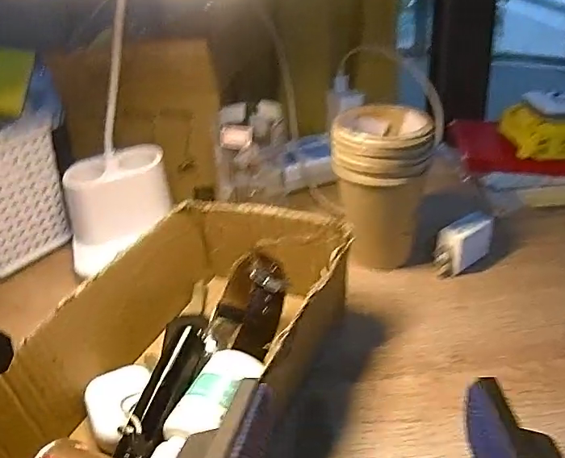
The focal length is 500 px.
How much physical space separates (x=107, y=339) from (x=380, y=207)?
0.206 meters

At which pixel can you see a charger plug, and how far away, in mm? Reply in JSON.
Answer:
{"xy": [462, 242], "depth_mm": 355}

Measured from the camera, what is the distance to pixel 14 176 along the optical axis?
1.264 ft

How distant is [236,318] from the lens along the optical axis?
30.2 cm

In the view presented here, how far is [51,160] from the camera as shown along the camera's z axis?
41.1 centimetres

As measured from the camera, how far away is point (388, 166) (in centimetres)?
32.6

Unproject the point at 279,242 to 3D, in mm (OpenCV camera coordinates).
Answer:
(-2, 9, 342)

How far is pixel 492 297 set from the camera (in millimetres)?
341

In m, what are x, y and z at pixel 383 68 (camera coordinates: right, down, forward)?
(0.107, -0.178, 0.521)

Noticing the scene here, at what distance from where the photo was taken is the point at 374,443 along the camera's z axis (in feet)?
0.821

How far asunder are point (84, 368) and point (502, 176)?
0.416 meters

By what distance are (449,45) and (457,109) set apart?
93 mm

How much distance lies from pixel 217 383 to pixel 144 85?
11.02 inches

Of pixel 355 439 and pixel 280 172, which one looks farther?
pixel 280 172

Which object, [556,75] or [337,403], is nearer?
[337,403]

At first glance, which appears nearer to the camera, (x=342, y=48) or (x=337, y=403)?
(x=337, y=403)

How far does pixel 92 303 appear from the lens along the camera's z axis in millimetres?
284

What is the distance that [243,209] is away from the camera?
1.128 ft
